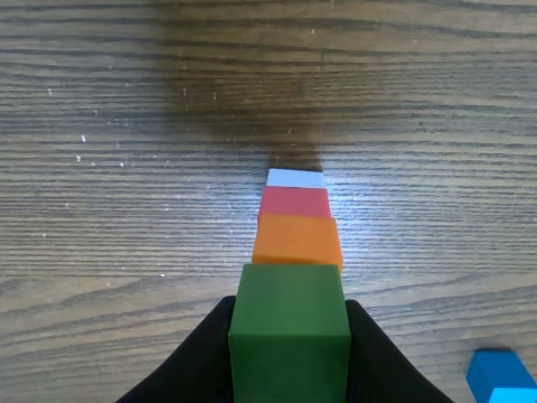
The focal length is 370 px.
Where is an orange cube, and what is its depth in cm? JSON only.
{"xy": [298, 240], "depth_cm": 11.8}
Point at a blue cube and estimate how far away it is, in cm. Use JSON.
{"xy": [502, 384], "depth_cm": 20.2}
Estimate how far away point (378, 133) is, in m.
0.166
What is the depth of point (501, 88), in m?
0.156
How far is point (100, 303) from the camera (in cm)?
21.3
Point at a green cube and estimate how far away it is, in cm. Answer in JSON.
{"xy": [288, 336], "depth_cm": 8.1}
